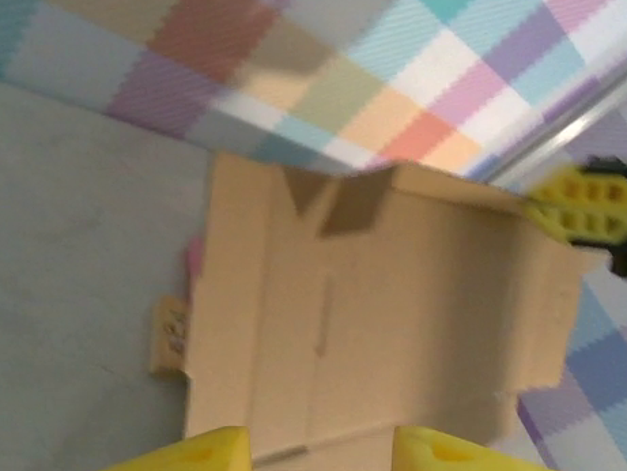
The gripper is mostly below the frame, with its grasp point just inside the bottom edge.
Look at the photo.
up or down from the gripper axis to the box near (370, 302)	down
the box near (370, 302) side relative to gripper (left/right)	right
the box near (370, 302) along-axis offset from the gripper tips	18.4 cm
